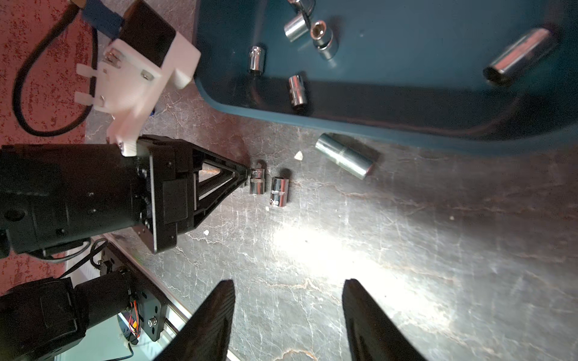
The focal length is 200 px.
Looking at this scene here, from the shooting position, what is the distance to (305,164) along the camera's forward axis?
195mm

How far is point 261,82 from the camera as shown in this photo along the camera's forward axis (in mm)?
213

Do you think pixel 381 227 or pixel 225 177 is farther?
pixel 225 177

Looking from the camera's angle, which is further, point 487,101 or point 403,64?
point 403,64

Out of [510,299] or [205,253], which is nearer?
[510,299]

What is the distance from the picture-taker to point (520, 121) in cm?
11.7

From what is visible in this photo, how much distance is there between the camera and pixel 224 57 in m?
0.191

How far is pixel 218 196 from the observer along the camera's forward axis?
185mm

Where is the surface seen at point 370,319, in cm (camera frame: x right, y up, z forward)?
(2.9, -4.5, 6.9)

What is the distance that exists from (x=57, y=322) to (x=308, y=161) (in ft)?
1.170

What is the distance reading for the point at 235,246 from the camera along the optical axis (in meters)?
0.241

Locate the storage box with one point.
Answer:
(343, 121)

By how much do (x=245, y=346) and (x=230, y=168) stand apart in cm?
19.9

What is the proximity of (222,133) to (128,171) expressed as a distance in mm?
127

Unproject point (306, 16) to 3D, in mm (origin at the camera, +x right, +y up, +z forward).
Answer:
(19, 134, 182)

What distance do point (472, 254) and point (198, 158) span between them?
0.207 metres

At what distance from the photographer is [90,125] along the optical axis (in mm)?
429

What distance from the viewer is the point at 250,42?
0.210 metres
